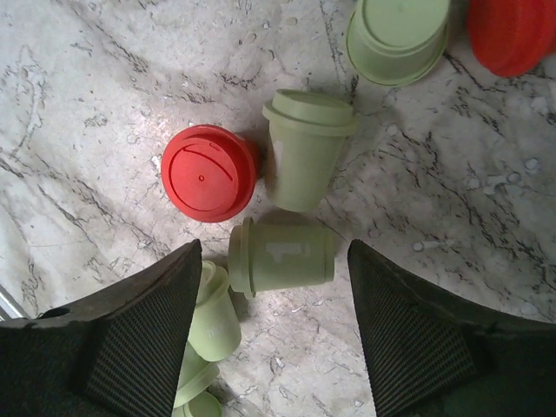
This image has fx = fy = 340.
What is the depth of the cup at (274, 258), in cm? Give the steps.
Real size ≈ 4.3 cm
Endpoints: (228, 258), (334, 258)
Size in pixels = 334 − 228 = 106 px
Depth = focal length × real size ÷ size in pixels = 340 × 4.3 ÷ 106 = 13.8 cm
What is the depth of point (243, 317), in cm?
18.8
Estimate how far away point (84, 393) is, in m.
0.062
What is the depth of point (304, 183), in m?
0.132
